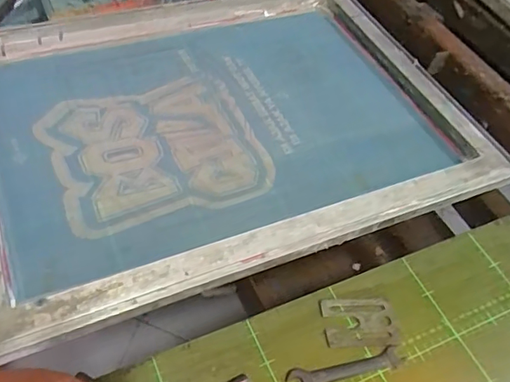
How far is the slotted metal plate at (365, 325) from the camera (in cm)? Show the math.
Edge pixels: (324, 330), (398, 329)
True size ≈ 7.8 cm
Apparent size = √((398 - 324)² + (330 - 329)²) = 74 px
Focal length ≈ 500 px
Depth = focal length · true size / apparent size = 500 · 7.8 / 74 = 52.7 cm
